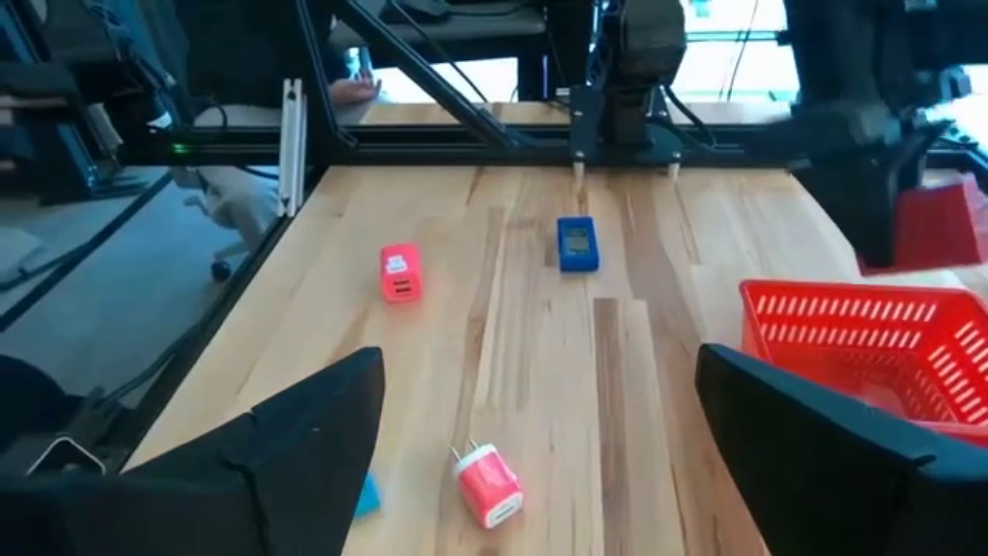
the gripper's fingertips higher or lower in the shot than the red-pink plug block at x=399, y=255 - lower
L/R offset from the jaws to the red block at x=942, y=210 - right: 225 millimeters
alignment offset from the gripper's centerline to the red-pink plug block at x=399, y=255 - left: 102 millimeters / down: 80 millimeters
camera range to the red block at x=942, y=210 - 265 millimeters
